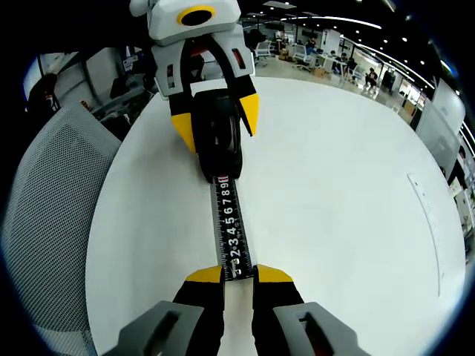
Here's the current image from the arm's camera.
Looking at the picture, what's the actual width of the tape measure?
I'd put it at 2.5 centimetres.
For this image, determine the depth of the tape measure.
It's about 11.8 centimetres away.
